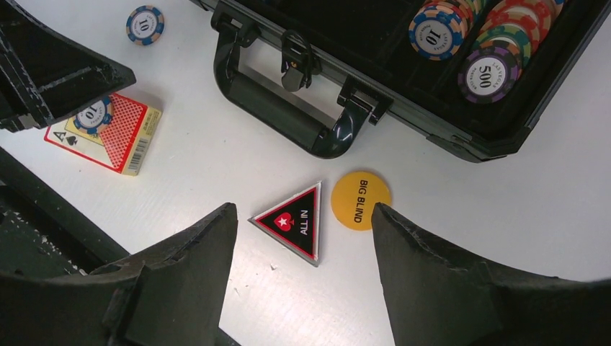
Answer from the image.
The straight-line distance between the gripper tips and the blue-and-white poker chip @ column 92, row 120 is 0.239 meters.
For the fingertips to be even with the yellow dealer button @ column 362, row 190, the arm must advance 0.066 meters.
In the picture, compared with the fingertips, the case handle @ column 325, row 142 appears higher.
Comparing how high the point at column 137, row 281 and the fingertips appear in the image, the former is lower.
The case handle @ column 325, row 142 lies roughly 0.102 meters from the fingertips.
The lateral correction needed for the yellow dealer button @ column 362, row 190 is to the right.
